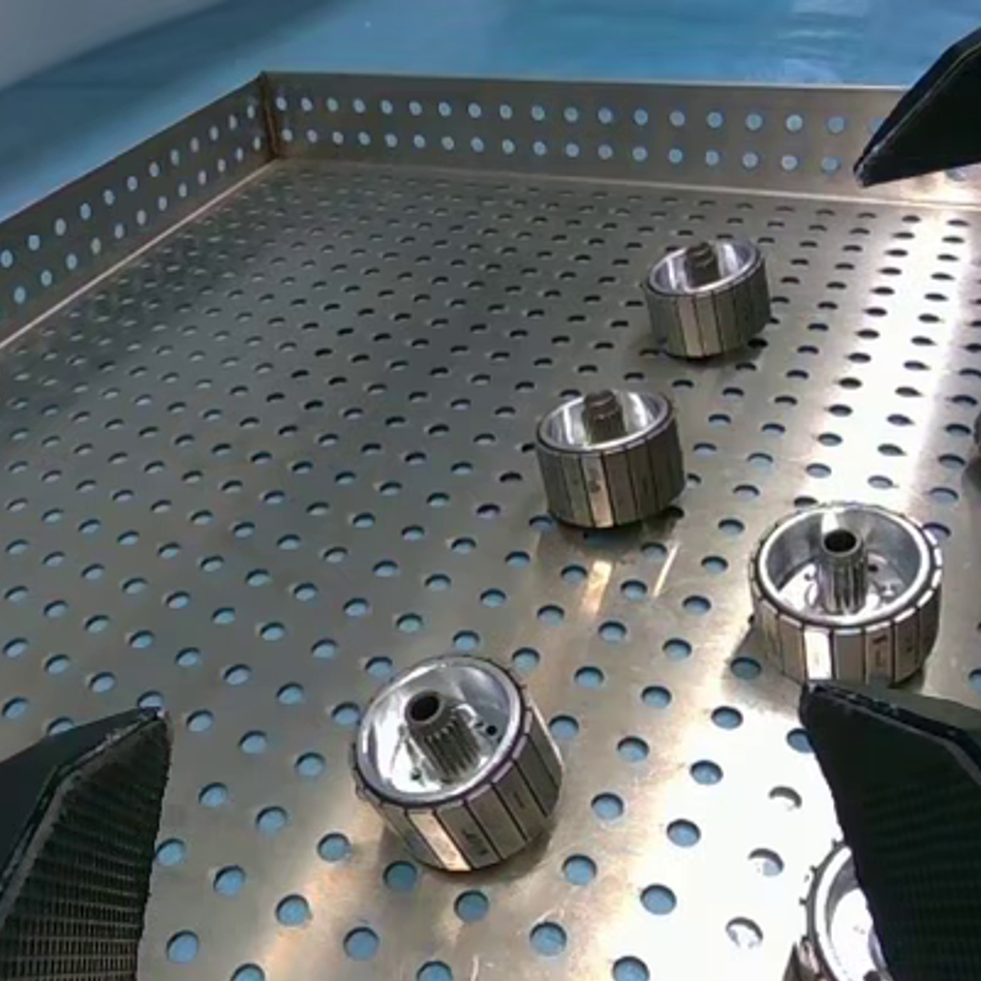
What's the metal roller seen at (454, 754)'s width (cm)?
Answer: 3.9 cm.
